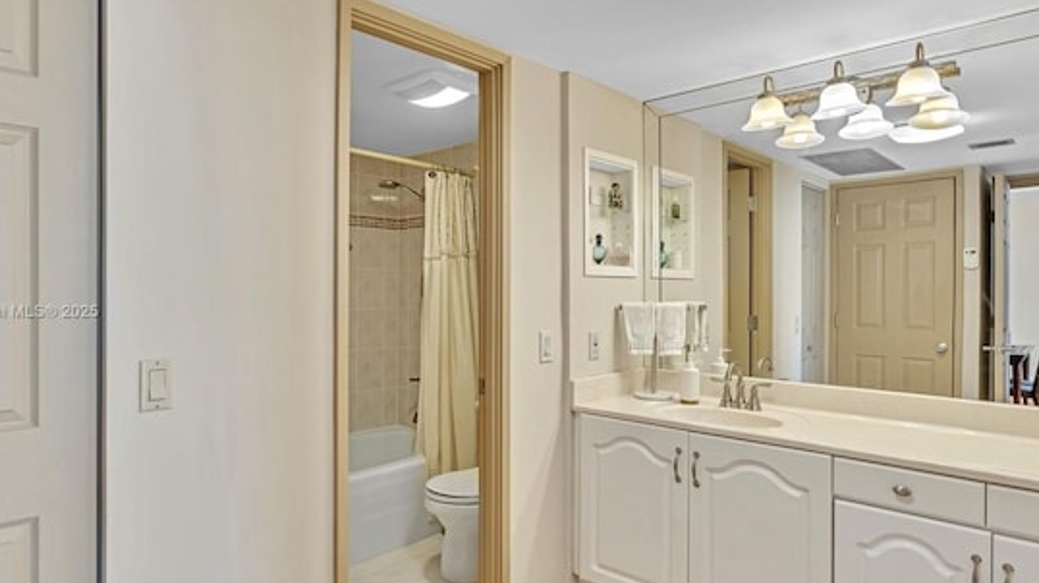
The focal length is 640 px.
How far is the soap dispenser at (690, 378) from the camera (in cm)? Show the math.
Opposite edges: (689, 346), (688, 404)
Actual size ≈ 23.8 cm
Size in the image = √((689 - 688)² + (404 - 346)²) = 58 px
Depth = focal length · actual size / size in the image = 640 · 23.8 / 58 = 262.6 cm
